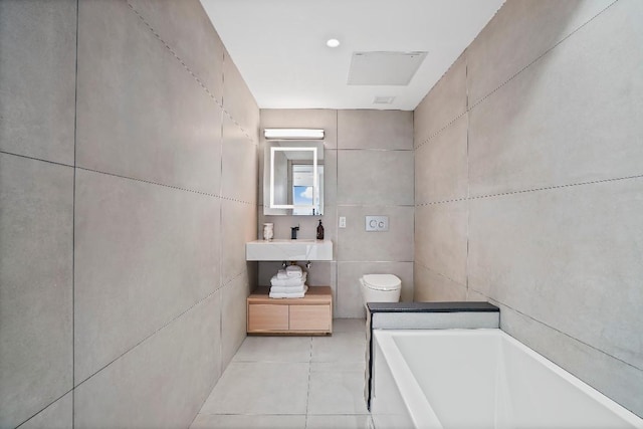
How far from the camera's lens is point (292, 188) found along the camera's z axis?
3555 millimetres

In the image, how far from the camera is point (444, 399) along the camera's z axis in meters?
1.59

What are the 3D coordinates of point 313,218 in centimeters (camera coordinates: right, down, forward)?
(-9, 5, 361)

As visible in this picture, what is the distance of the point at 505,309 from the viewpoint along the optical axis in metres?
1.73

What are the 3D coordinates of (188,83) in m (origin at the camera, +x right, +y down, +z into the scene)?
(-0.71, -0.70, 1.67)

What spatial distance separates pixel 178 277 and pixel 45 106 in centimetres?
98

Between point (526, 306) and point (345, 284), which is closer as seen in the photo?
point (526, 306)

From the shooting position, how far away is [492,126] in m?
1.87

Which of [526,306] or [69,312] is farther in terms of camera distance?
[526,306]

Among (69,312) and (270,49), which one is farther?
(270,49)

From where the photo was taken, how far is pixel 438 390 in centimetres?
162

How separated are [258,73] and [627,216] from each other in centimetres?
259

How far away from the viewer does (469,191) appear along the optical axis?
2.19 meters

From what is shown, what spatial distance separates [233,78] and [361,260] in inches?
89.3

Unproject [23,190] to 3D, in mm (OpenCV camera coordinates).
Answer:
(-722, -58, 759)

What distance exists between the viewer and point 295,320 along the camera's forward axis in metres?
3.05

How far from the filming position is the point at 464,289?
2.23m

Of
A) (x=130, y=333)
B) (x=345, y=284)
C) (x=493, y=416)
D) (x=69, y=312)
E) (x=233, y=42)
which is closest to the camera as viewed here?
(x=69, y=312)

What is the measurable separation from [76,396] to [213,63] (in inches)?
75.0

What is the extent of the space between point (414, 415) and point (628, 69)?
1.36 metres

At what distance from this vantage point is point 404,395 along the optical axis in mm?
1137

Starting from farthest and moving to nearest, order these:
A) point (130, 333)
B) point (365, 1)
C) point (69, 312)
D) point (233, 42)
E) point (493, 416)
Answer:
point (233, 42)
point (365, 1)
point (493, 416)
point (130, 333)
point (69, 312)

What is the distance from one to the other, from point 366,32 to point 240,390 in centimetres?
258
